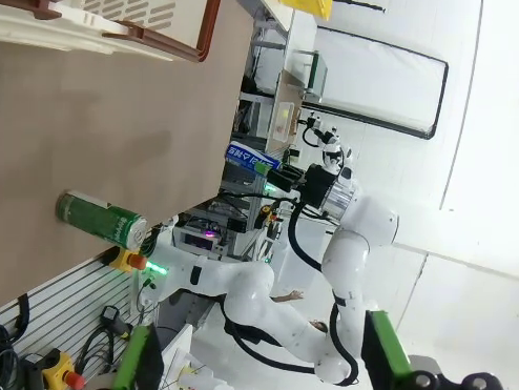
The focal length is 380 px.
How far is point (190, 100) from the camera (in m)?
0.859
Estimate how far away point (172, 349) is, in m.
1.346
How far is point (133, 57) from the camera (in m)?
0.587
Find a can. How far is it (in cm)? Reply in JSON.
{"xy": [109, 223], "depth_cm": 49.8}
